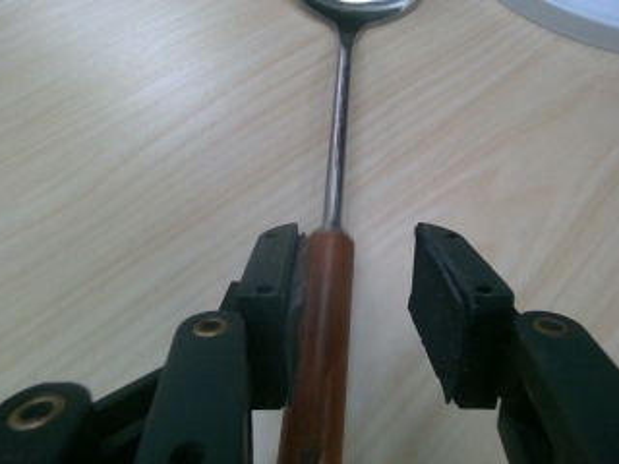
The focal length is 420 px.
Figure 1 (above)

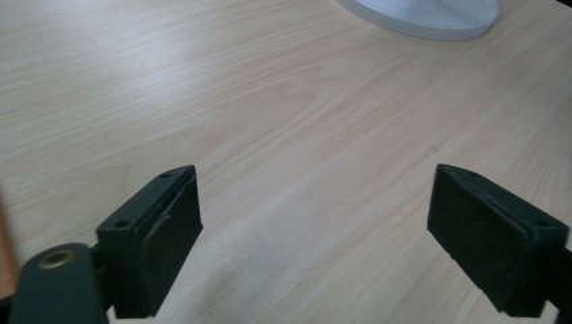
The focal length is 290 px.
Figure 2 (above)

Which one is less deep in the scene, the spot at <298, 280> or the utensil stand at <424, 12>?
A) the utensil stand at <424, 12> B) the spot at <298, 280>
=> B) the spot at <298, 280>
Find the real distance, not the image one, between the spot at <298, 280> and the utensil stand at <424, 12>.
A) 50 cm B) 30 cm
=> B) 30 cm
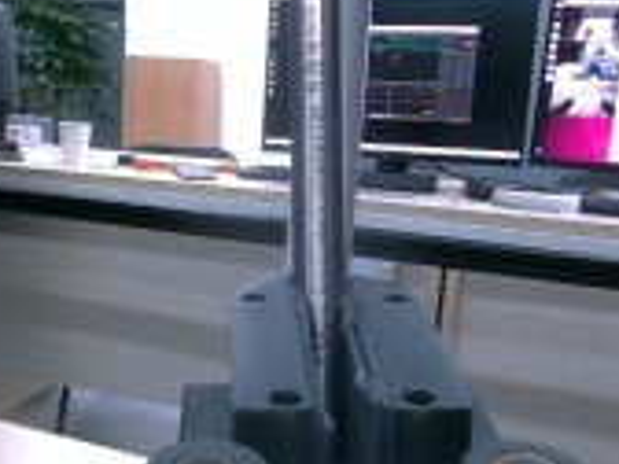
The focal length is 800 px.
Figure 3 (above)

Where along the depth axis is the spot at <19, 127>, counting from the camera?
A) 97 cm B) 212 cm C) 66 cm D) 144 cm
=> B) 212 cm
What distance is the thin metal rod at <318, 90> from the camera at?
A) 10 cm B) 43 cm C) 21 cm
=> A) 10 cm
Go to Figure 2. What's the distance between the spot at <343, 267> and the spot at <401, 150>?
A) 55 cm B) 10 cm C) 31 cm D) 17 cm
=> B) 10 cm
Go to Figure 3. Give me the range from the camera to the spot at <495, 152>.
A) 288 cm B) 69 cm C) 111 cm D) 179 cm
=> D) 179 cm
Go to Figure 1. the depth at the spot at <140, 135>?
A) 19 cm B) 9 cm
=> A) 19 cm
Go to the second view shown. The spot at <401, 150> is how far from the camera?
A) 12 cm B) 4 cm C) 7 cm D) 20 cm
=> D) 20 cm
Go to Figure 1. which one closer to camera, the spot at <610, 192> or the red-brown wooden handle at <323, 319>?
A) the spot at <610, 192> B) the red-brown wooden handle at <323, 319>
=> B) the red-brown wooden handle at <323, 319>
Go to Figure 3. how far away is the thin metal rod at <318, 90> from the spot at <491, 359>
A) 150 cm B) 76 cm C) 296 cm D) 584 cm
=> A) 150 cm
